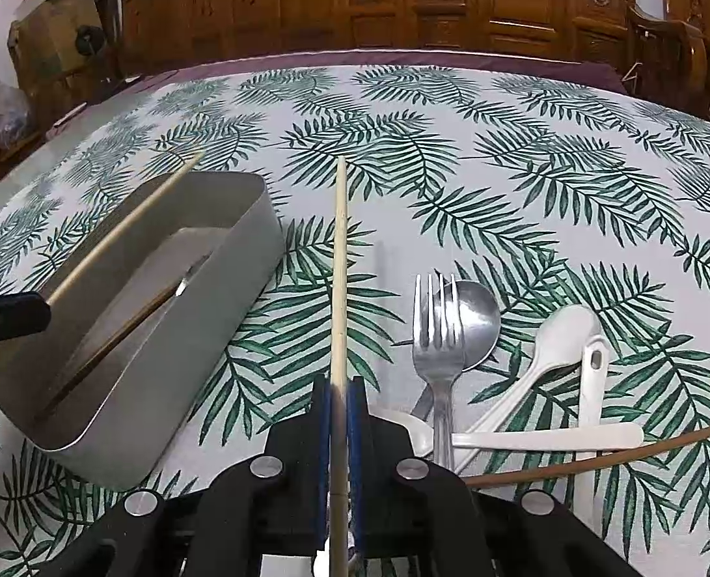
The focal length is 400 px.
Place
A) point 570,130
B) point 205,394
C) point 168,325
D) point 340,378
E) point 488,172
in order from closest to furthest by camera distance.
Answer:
1. point 340,378
2. point 168,325
3. point 205,394
4. point 488,172
5. point 570,130

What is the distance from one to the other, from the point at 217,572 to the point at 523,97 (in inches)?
21.44

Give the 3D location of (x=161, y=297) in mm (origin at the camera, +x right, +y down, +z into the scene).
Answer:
(-133, 6, 254)

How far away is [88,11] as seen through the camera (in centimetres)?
130.4

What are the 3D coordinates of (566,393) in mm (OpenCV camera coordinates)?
(107, 53, 178)

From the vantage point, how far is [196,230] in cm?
30.9

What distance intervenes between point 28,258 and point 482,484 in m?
0.475

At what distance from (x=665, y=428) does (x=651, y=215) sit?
191 millimetres

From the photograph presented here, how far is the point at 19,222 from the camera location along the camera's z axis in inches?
16.48

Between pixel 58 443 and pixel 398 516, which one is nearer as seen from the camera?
pixel 398 516

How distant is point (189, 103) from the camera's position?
1.978 ft

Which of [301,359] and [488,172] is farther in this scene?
[488,172]

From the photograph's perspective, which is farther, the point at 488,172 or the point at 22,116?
the point at 22,116

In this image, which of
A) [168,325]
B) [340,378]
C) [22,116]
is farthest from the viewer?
[22,116]

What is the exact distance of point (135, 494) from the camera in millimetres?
65

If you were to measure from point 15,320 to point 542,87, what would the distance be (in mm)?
615

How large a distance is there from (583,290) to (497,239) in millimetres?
69

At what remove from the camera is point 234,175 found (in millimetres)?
260

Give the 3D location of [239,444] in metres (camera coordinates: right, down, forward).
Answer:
(-0.057, 0.077, 0.182)

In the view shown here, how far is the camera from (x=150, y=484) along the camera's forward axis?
0.167 m

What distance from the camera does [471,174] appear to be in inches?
12.62

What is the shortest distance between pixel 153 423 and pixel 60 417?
9.5 centimetres

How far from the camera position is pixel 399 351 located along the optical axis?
0.689 ft
